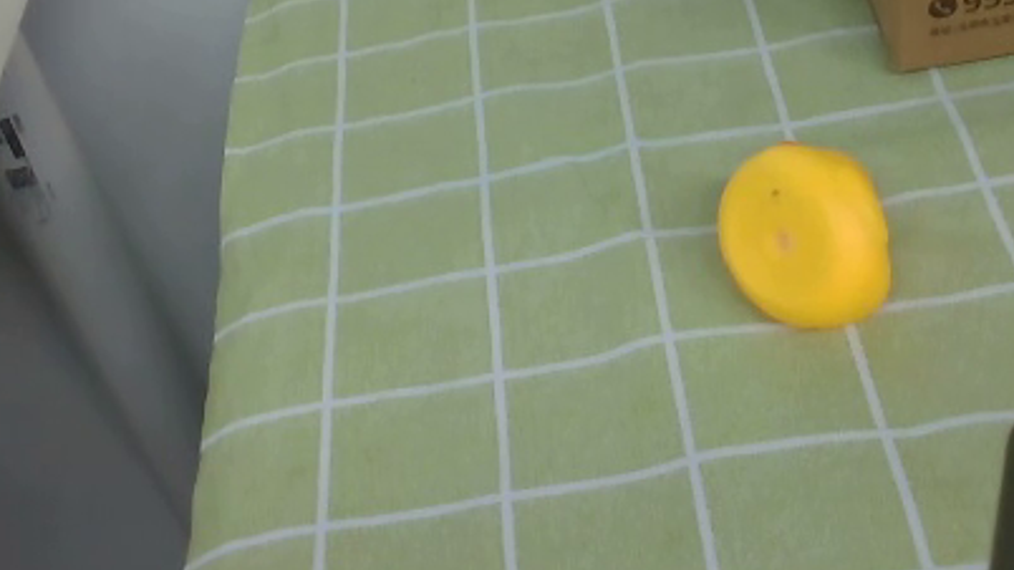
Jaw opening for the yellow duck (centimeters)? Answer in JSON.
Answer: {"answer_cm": 4.8}
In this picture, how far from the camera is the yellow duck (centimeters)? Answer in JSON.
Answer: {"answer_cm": 40.9}
